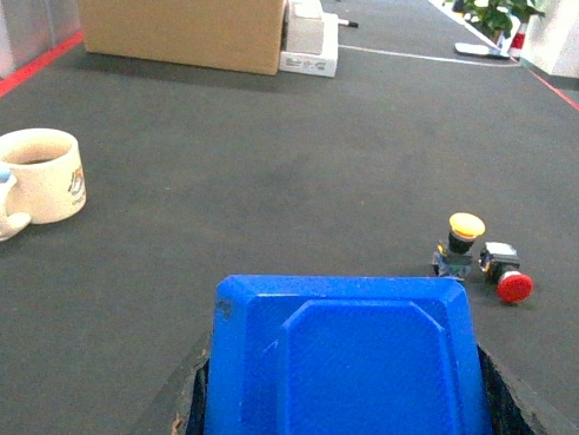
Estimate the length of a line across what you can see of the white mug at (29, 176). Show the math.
True size ≈ 12.2 cm
Edges: (20, 130), (39, 225)
Size in pixels = √((39 − 20)² + (225 − 130)²) = 97 px
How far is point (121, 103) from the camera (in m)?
0.915
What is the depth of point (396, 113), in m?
1.024
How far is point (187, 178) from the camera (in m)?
0.712
